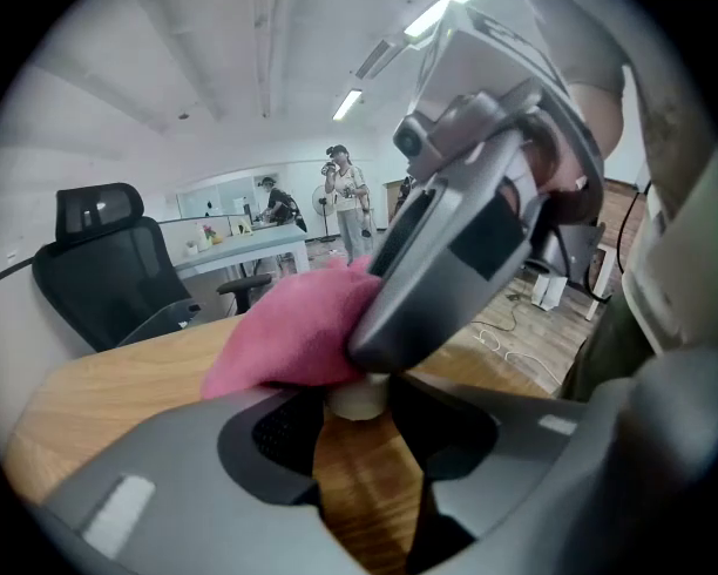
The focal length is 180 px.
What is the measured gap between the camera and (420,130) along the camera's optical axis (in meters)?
0.095

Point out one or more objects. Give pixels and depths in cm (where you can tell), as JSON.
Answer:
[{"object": "cloth", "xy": [293, 332]}, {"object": "fan", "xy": [322, 208], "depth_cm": 452.5}]

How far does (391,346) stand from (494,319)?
1.762 m

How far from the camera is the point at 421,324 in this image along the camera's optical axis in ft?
0.197

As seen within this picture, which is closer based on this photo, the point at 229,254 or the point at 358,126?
the point at 229,254

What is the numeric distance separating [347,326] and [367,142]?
236.55 inches

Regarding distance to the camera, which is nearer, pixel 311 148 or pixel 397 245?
pixel 397 245

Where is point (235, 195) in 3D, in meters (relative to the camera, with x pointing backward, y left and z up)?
(-3.770, 3.219, 2.412)

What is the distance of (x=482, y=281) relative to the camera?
53 mm

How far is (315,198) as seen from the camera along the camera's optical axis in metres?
4.360

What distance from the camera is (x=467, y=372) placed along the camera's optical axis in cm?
12.6

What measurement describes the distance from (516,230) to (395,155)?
5377mm

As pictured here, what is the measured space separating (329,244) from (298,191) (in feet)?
5.598

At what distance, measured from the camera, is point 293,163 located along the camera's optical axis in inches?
153.84

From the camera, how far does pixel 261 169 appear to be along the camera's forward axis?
3.703 m

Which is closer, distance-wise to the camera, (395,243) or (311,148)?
(395,243)

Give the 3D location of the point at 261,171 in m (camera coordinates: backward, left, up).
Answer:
(-3.728, 2.497, 2.962)

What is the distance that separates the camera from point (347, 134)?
4.026 metres
